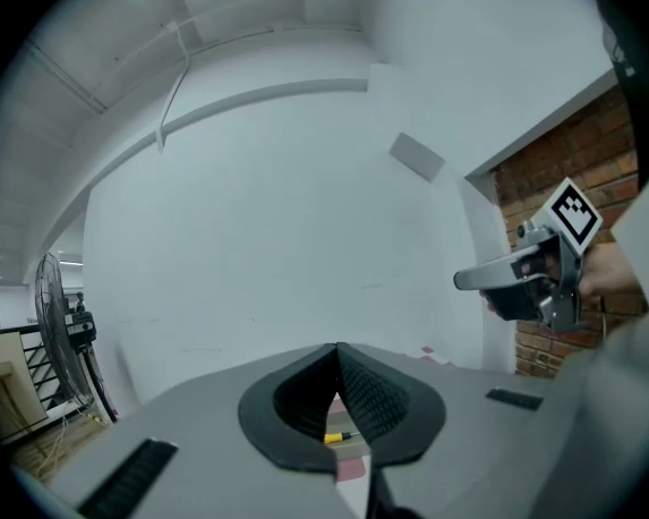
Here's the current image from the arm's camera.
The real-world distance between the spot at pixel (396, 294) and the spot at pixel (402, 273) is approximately 8.4 centimetres.
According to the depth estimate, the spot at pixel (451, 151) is 50.6 centimetres from the camera.
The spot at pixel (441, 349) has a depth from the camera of 58.7 centimetres.
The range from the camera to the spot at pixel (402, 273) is 62.5 centimetres.
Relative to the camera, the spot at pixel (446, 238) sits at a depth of 62.5 centimetres.
